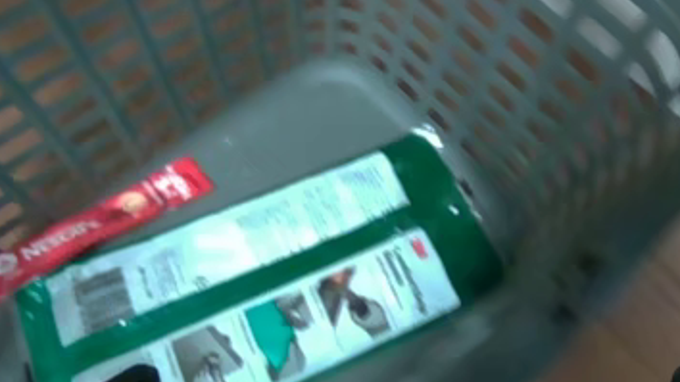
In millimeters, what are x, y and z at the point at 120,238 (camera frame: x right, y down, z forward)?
(-148, 33, 448)

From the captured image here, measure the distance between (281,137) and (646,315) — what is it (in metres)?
0.32

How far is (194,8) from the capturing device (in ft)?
1.29

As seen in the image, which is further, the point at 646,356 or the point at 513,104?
the point at 646,356

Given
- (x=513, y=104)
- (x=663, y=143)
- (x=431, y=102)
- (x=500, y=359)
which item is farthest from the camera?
(x=431, y=102)

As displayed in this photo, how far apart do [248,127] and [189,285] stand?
0.13m

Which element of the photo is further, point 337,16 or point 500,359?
point 337,16

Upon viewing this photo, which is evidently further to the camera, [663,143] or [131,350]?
[131,350]

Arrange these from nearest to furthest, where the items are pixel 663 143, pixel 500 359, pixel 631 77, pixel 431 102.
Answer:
pixel 500 359 < pixel 663 143 < pixel 631 77 < pixel 431 102

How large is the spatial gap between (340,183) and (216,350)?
14.3 cm

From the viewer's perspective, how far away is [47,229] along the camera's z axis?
1.440 ft

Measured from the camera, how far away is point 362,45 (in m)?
0.49

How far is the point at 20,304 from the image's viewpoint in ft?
1.40

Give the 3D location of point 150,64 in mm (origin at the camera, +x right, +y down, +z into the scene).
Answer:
(-116, -79, 402)

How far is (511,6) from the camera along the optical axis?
0.34m

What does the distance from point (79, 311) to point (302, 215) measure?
0.15 metres

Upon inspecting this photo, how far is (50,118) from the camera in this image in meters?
0.38

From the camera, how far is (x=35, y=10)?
0.33 m

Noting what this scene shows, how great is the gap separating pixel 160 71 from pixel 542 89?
0.24 m

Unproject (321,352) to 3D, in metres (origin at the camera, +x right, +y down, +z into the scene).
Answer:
(-0.010, 0.104, 0.409)

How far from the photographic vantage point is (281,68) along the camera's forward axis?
497 mm

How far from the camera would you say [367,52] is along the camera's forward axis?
0.50 meters

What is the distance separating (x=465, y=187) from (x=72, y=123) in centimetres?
26.8
